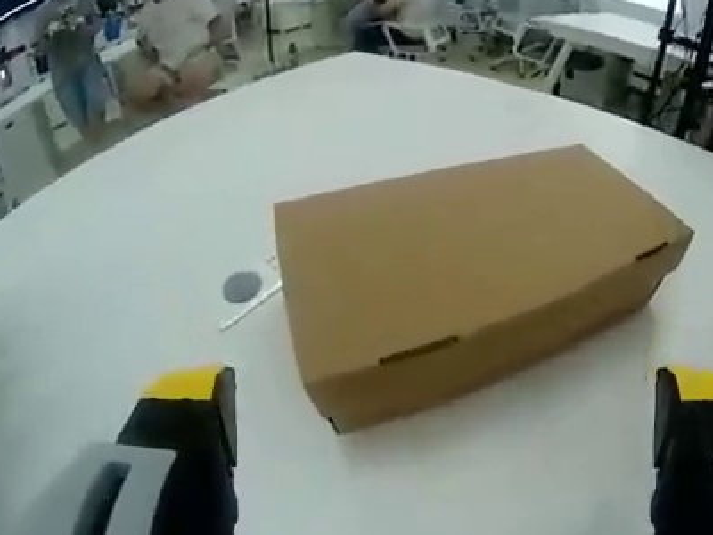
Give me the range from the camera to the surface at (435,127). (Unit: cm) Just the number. 55.7
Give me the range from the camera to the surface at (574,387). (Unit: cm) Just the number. 23.9
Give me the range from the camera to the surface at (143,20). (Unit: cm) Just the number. 185.2
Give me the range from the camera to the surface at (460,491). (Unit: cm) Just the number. 20.6
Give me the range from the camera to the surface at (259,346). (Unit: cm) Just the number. 30.5
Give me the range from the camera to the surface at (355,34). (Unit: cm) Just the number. 268.4
